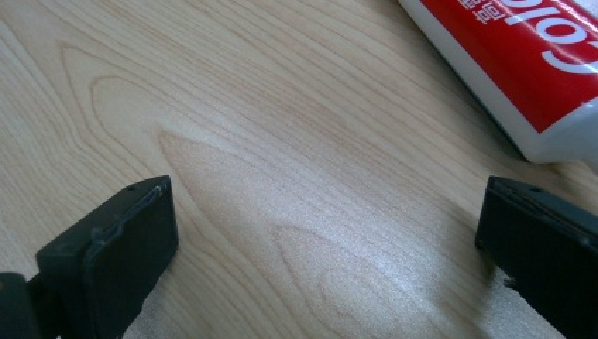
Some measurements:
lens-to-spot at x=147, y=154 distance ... 111mm
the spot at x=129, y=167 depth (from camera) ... 109mm
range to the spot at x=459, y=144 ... 112mm
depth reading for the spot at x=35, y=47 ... 136mm
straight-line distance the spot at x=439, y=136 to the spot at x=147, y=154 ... 108mm
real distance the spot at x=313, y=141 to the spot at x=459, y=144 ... 53mm
